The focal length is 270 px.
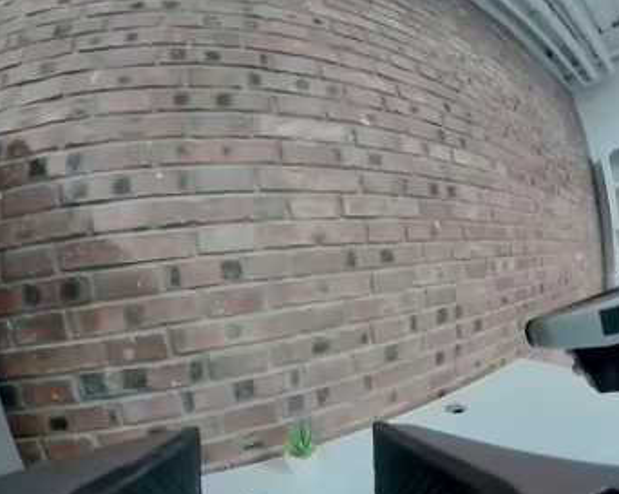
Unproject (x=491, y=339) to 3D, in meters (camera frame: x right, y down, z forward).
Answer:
(0.608, 0.282, 0.789)

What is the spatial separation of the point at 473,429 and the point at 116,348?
743mm

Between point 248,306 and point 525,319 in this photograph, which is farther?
point 525,319

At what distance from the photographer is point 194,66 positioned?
50.7cm

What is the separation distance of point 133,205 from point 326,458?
1.993 ft

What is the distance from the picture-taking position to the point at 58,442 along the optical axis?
0.967 ft

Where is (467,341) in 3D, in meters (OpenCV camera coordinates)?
(0.480, 0.265, 0.732)

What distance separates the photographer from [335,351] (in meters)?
0.55

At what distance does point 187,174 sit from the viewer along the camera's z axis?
47.3cm

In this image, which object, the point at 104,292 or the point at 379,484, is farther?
the point at 104,292

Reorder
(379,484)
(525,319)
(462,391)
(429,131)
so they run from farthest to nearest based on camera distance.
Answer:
(525,319)
(429,131)
(462,391)
(379,484)

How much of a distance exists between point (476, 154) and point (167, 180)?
92.2cm

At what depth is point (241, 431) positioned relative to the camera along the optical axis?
0.44 metres

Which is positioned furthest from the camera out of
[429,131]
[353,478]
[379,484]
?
[429,131]

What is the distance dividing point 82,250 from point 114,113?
26.6 cm

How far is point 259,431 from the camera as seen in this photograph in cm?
45.5

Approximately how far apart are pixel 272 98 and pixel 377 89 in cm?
30.5

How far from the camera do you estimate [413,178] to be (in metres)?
0.70

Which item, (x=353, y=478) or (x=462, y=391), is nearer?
(x=353, y=478)

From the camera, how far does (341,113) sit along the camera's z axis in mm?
634

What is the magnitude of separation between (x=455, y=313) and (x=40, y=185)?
1.00 meters

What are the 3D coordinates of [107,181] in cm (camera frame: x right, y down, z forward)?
(-34.9, -12.8, 41.3)

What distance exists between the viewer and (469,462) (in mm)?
46
